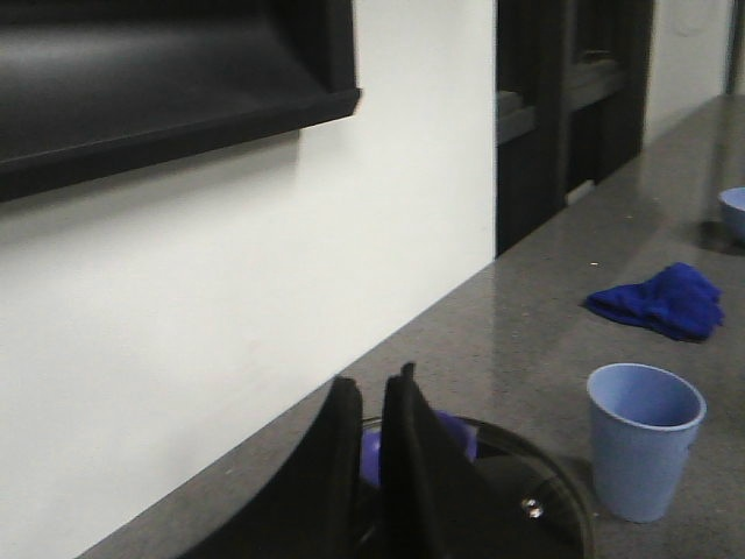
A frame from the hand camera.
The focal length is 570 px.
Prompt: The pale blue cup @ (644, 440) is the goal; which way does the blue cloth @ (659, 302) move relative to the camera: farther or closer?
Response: closer

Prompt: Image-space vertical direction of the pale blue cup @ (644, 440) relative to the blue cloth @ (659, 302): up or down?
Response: down

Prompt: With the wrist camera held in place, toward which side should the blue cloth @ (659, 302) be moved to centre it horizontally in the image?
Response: left

